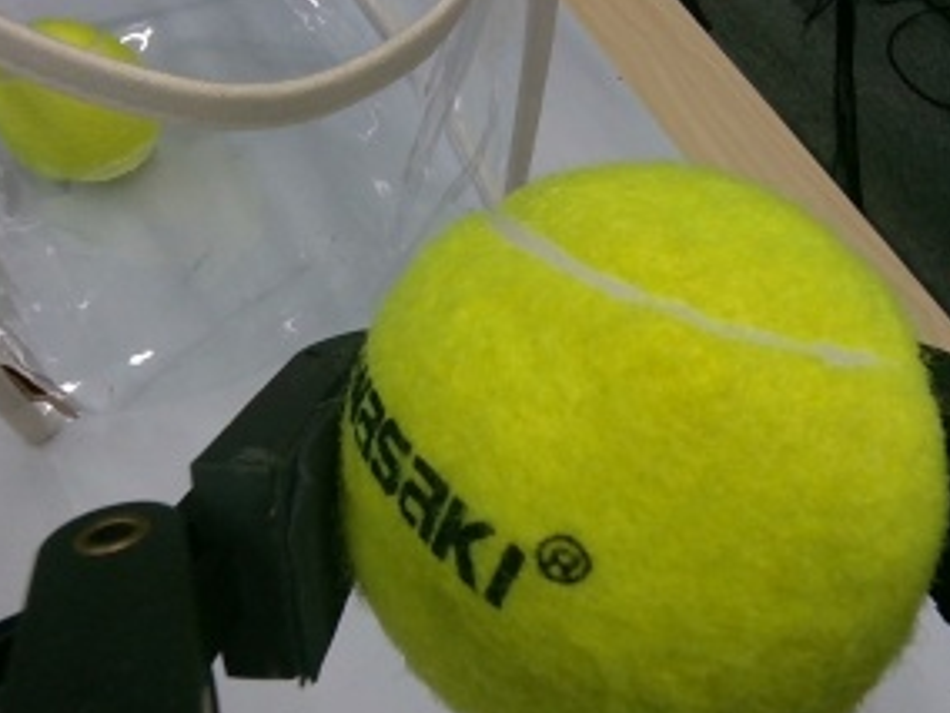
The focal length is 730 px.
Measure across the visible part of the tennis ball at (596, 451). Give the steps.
True span ≈ 5.8 cm
Endpoints: (342, 451), (941, 451)
Span in the image = 941 - 342 = 599 px
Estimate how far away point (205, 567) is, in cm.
6.9
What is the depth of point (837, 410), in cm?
6.2
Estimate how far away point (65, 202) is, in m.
0.331
